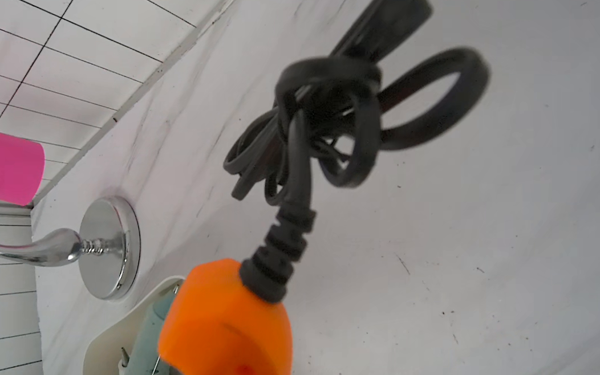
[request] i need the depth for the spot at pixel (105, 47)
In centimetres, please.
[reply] Depth: 49.2 centimetres.
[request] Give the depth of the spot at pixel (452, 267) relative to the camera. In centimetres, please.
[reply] The camera is 30.3 centimetres from the spot at pixel (452, 267).
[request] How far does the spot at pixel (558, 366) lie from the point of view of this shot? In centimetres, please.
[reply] Somewhere near 26.5 centimetres.
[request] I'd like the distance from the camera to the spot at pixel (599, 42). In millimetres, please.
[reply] Roughly 272 millimetres.
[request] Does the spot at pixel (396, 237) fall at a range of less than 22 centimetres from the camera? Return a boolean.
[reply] False
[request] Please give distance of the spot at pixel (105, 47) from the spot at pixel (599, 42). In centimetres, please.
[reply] Around 51.1 centimetres.
